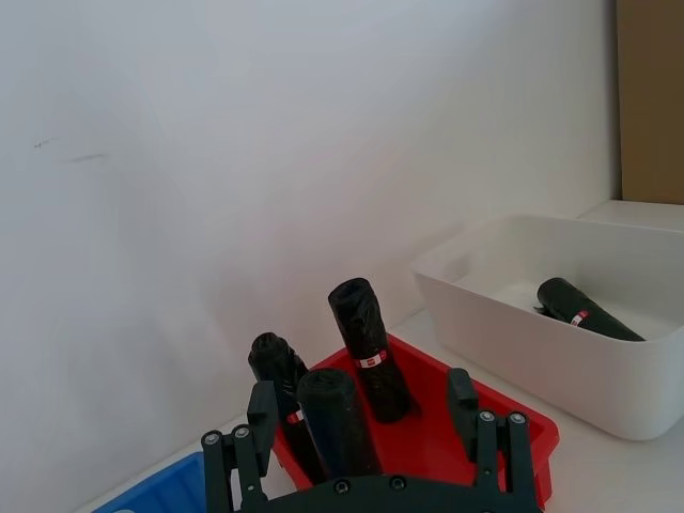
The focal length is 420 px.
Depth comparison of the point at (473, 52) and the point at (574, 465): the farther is the point at (473, 52).
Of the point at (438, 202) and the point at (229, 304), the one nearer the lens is the point at (229, 304).
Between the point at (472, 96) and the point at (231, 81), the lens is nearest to the point at (231, 81).
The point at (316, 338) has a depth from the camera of 568 mm.
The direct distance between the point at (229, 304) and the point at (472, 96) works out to 458 mm.
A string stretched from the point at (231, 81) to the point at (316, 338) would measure 334 mm.
